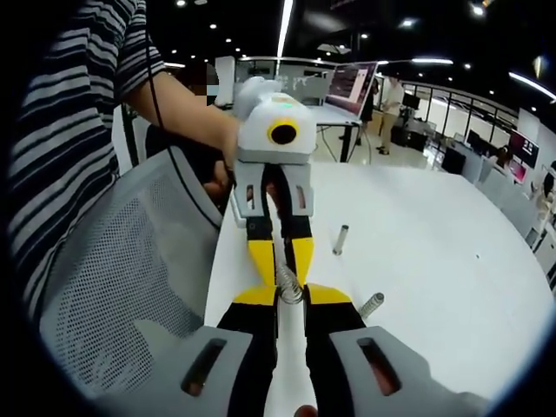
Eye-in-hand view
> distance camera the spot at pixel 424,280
23.9cm.
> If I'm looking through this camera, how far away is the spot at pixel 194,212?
30.0cm.
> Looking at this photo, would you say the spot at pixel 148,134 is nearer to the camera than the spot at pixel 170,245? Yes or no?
No.
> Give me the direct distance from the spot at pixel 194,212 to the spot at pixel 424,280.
43.1cm.
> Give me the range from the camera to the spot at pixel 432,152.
338.6cm.
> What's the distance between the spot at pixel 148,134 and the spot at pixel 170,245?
74.8cm.
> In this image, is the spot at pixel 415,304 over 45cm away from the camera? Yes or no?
No.
